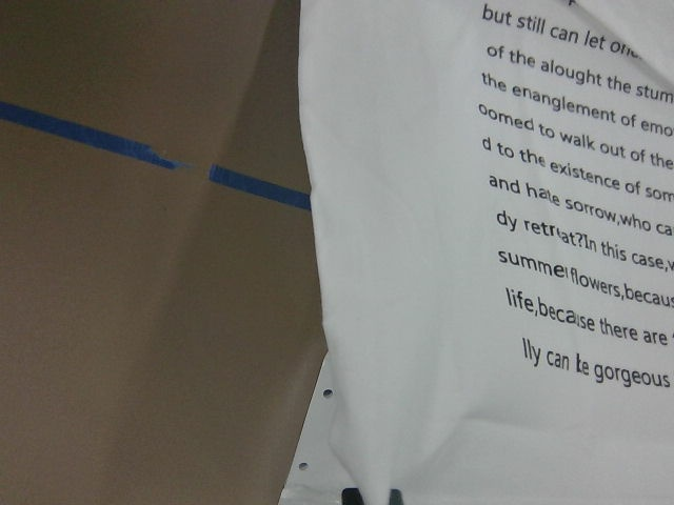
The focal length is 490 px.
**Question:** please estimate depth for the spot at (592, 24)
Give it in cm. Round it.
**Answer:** about 29 cm

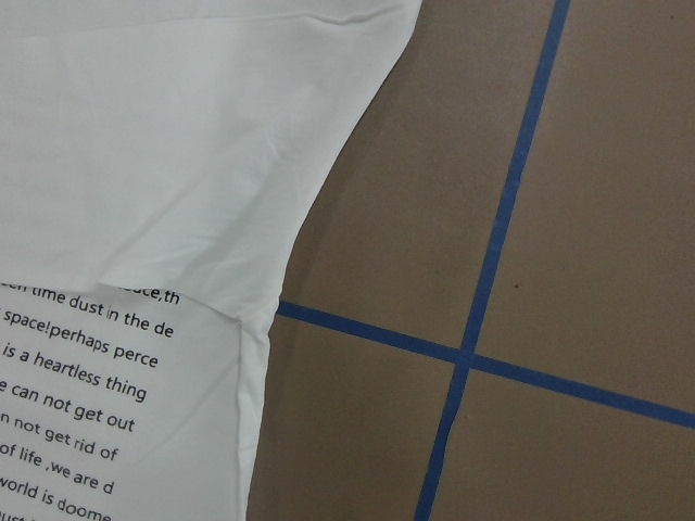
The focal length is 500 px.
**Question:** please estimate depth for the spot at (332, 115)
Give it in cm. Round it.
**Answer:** about 35 cm

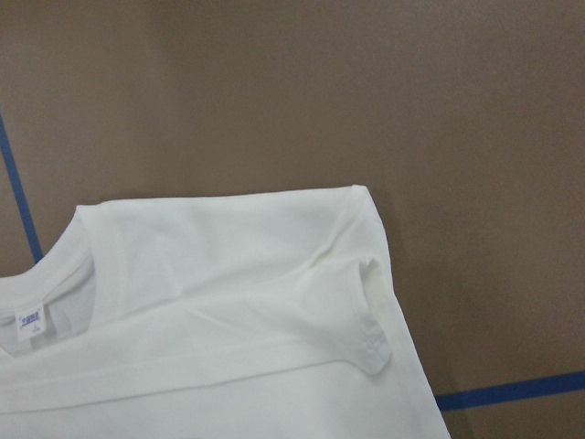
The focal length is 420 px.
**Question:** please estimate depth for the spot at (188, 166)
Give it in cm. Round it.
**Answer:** about 28 cm

